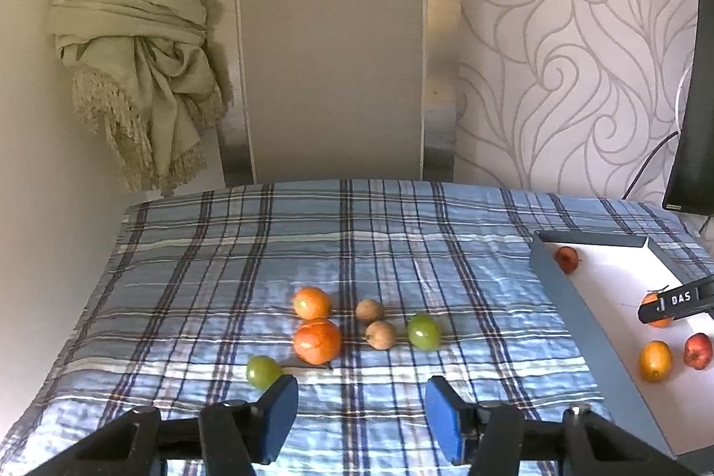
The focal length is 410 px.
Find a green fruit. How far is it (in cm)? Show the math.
Position in the image: (425, 334)
Opposite edges: (424, 314), (424, 350)
Size in pixels = 350 - 314 = 36 px
True size ≈ 3.0 cm
Distance = focal length · true size / size in pixels = 410 · 3.0 / 36 = 34.2 cm
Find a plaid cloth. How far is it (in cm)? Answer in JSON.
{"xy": [194, 290], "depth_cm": 41.5}
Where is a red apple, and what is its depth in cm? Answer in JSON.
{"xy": [698, 347], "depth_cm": 27.9}
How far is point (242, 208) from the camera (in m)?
0.53
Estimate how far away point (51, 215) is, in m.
0.42
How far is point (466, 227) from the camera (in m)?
0.52
